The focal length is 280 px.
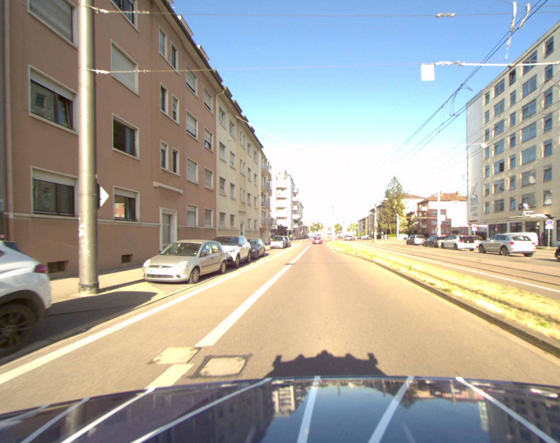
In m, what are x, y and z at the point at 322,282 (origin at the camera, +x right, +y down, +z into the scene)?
(1.59, 2.20, 9.70)

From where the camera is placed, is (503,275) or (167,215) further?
(167,215)

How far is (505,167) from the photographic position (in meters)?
37.1

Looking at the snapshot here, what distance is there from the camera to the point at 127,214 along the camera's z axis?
14.4m

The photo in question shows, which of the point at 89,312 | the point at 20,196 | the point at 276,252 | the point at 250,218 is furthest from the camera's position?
the point at 250,218

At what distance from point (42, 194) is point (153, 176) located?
465 cm

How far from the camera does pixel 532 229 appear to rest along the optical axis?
30958 mm

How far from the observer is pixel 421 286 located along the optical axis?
24.2ft

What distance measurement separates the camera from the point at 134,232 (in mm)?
14241

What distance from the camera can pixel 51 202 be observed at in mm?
10648

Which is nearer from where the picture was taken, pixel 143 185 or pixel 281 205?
pixel 143 185

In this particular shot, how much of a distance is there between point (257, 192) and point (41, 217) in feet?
95.8

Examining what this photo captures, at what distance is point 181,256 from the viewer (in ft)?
37.7

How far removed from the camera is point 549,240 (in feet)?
81.5

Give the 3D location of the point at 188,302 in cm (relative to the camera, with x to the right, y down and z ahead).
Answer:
(-235, 219, 767)

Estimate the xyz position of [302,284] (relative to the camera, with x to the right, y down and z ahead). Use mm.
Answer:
(851, 2200, 9513)

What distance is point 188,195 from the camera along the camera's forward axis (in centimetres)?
1958

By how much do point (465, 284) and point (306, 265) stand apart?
811 centimetres

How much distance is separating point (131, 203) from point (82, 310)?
8566 millimetres

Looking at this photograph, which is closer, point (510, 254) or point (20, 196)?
point (20, 196)

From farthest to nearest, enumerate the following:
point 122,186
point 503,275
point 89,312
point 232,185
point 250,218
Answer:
1. point 250,218
2. point 232,185
3. point 122,186
4. point 503,275
5. point 89,312

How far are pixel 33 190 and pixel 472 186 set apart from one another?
5323 cm

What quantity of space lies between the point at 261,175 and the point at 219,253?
102 ft
